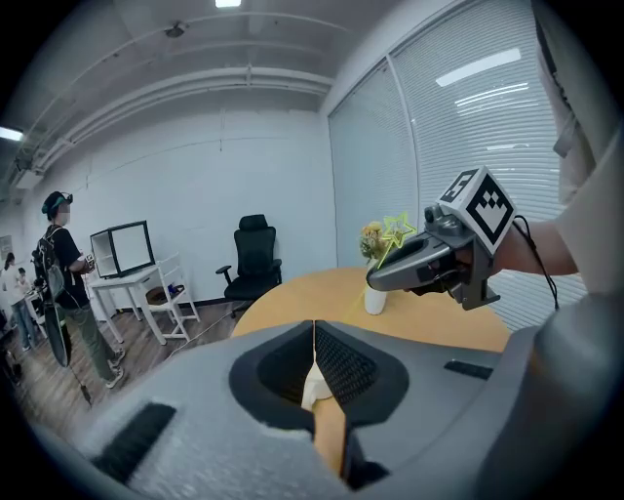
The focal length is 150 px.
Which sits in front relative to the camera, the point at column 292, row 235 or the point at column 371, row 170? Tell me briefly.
The nearer one is the point at column 371, row 170.

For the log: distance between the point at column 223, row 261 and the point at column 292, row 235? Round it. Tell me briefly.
That's roughly 1.0 m.

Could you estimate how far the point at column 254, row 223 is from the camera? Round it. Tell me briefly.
1.7 m from the camera.

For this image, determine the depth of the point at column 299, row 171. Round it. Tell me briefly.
About 1.8 m.

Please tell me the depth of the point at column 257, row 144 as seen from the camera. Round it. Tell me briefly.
Estimated at 1.6 m.

